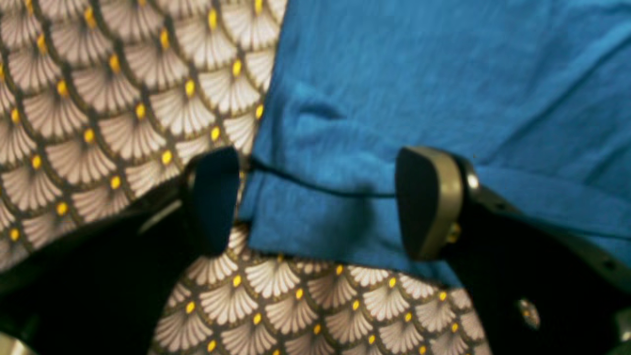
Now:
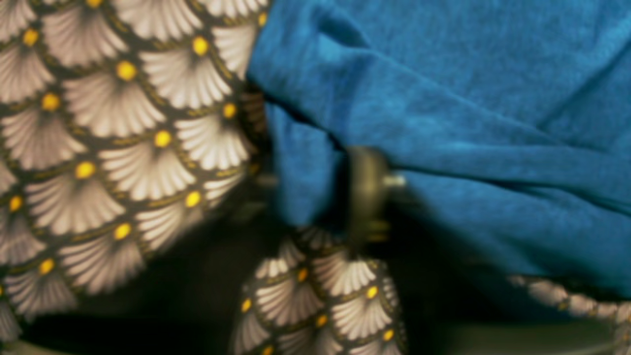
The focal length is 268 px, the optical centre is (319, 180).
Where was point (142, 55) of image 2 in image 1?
[177, 145]
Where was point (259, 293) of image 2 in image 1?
[266, 309]
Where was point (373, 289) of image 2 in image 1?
[355, 302]
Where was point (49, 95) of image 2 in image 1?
[115, 178]
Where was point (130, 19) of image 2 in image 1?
[168, 121]
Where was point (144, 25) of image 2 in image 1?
[177, 124]
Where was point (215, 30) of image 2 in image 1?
[226, 122]
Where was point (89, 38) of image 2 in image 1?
[141, 137]
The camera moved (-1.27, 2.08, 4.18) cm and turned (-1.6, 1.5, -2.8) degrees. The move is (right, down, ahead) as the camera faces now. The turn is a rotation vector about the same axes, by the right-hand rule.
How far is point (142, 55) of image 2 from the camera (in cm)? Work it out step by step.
Match in image 1: (177, 145)
Lens distortion: small
Corrected for the turn = (177, 145) rotated by (1.6, -1.5, 2.8) degrees = (169, 130)
Shift in y = 130 - 55 = 75 px
Pixels from centre = 130 - 180 = -50 px
Depth = (focal length * move down - pixels from centre * move ahead) / shift = (268 * 2.08 - (-50) * 4.18) / 75 = (557.44 - (-209)) / 75 = 766.44 / 75 = 10.2 cm
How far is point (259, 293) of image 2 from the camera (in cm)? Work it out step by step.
Match in image 1: (266, 309)
Lens distortion: small
Corrected for the turn = (266, 309) rotated by (1.6, -1.5, 2.8) degrees = (253, 298)
Shift in x = 253 - 259 = -6 px, too small to triangulate
Estimated depth ~ 12.4 cm
